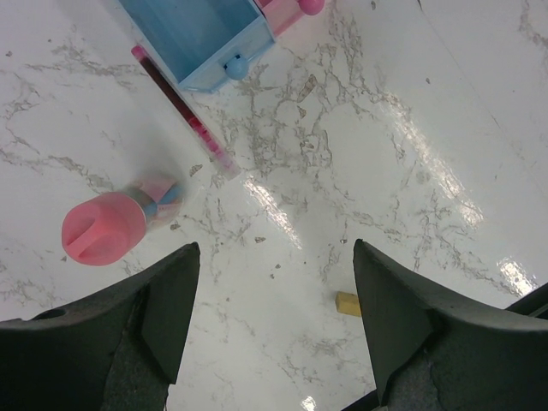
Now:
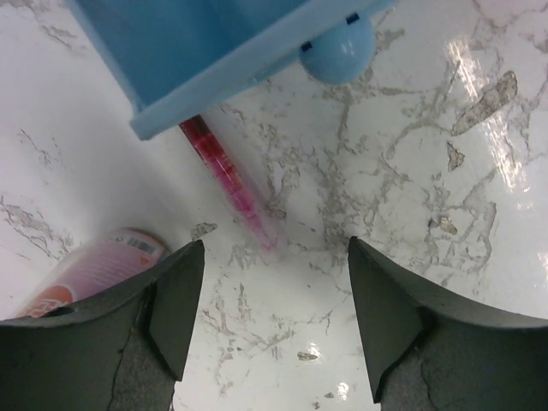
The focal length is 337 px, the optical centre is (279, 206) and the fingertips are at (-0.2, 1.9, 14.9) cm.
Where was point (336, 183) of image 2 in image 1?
[255, 132]
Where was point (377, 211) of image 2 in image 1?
[276, 143]
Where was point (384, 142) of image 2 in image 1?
[271, 110]
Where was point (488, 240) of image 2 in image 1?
[328, 148]
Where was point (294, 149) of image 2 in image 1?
[233, 119]
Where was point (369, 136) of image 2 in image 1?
[264, 108]
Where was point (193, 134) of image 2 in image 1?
[187, 116]
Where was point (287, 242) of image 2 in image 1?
[238, 168]
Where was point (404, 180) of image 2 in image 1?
[284, 126]
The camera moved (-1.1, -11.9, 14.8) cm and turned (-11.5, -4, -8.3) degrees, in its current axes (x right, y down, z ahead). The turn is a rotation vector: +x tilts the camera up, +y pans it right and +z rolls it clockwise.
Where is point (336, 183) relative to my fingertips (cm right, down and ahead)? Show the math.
Match in image 1: (255, 132)
Lens distortion: small
Without the rotation = (255, 132) rotated by (11.5, 4, 8.3) degrees = (295, 56)
Disparity in y = 56 - 183 = -127 px
Pixels from centre = 56 - 206 = -150 px
Depth = (focal length * move down - pixels from centre * move ahead) / disparity = (337 * (-11.9) - (-150) * 14.8) / (-127) = (-4010.3 - (-2220)) / (-127) = -1790.3 / (-127) = 14.1 cm
Right of the camera = (x - centre x) * depth / focal length = (336 - 279) * 14.1 / 337 = 2.4 cm
Down from the camera = (y - centre y) * depth / focal length = (183 - 206) * 14.1 / 337 = -1.0 cm
From the fingertips = (right, down, depth) - fingertips = (2.4, -1.0, 14.1) - (-0.2, 1.9, 14.9) = (2.6, -2.9, -0.8) cm
Would the fingertips close on that exact spot? no
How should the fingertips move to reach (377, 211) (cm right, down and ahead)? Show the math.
Match in image 1: (276, 143)
Lens distortion: small
Without the rotation = (276, 143) rotated by (11.5, 4, 8.3) degrees = (315, 71)
Disparity in y = 71 - 211 = -140 px
Pixels from centre = 71 - 206 = -135 px
Depth = (focal length * move down - pixels from centre * move ahead) / disparity = (337 * (-11.9) - (-135) * 14.8) / (-140) = (-4010.3 - (-1998)) / (-140) = -2012.3 / (-140) = 14.4 cm
Right of the camera = (x - centre x) * depth / focal length = (377 - 279) * 14.4 / 337 = 4.2 cm
Down from the camera = (y - centre y) * depth / focal length = (211 - 206) * 14.4 / 337 = 0.2 cm
From the fingertips = (right, down, depth) - fingertips = (4.2, 0.2, 14.4) - (-0.2, 1.9, 14.9) = (4.4, -1.7, -0.5) cm
Would the fingertips close on that exact spot? maybe
